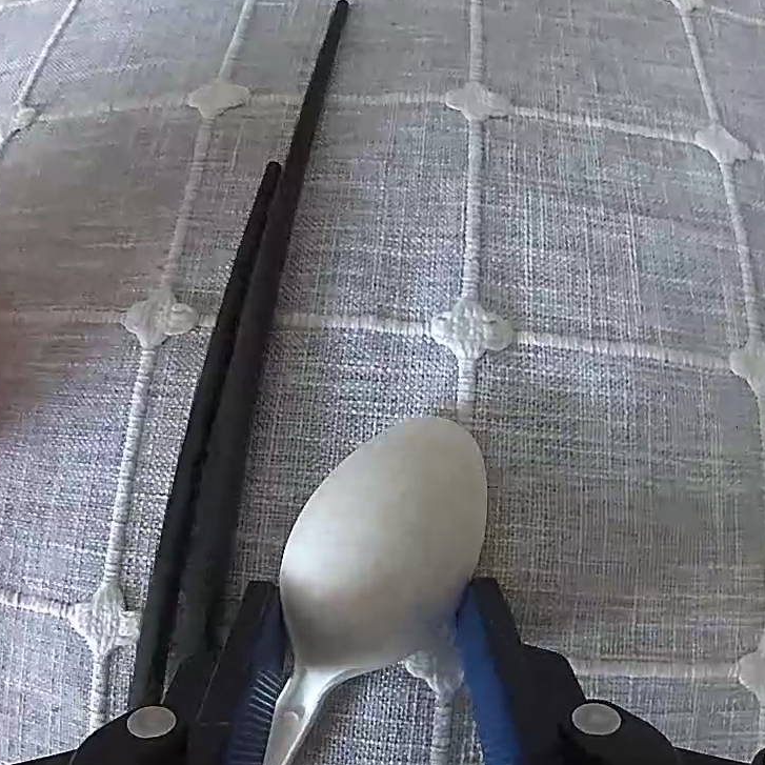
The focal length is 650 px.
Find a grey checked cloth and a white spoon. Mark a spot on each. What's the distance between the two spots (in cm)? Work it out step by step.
Grey checked cloth: pixel (672, 195), depth: about 14.8 cm
White spoon: pixel (380, 556), depth: about 11.3 cm
Gap in the image plane: about 11.4 cm
Depth gap = 14.8 - 11.3 = 3.5 cm
Distance = sqrt(gap in the image plane^2 + depth gap^2) = sqrt(11.4^2 + 3.5^2) = 11.9 cm
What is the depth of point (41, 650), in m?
0.12
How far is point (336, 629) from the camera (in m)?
0.11
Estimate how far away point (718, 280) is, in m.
0.14
